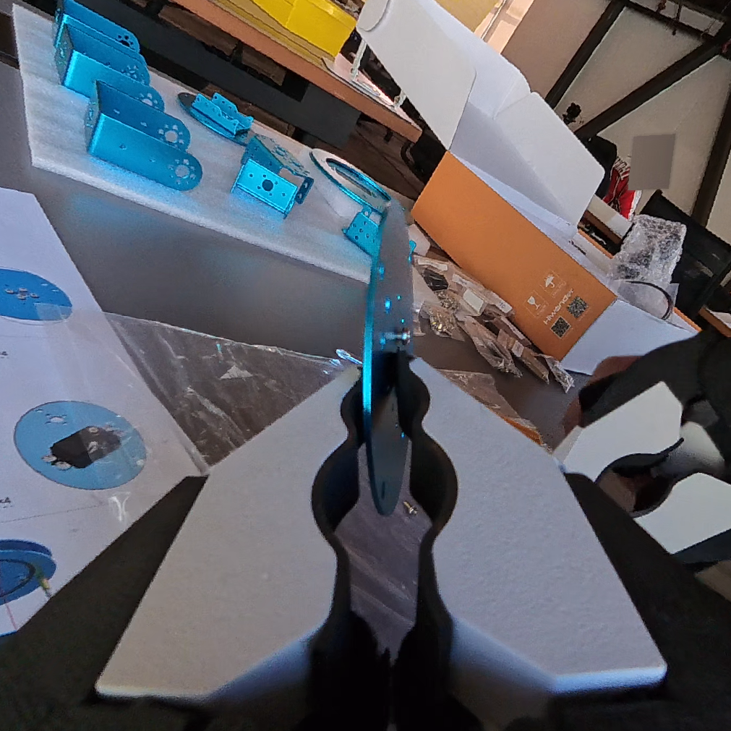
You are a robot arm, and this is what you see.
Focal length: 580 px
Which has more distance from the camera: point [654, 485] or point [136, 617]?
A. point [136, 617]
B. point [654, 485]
B
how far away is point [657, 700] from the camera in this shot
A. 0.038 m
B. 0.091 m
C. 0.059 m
C
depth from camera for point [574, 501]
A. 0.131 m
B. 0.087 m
B
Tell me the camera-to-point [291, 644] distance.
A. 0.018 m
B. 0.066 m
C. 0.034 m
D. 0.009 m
B
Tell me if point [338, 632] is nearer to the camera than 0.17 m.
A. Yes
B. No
A
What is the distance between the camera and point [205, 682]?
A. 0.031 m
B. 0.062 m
B
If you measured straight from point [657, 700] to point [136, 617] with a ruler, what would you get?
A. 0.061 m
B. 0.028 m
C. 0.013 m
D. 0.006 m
A
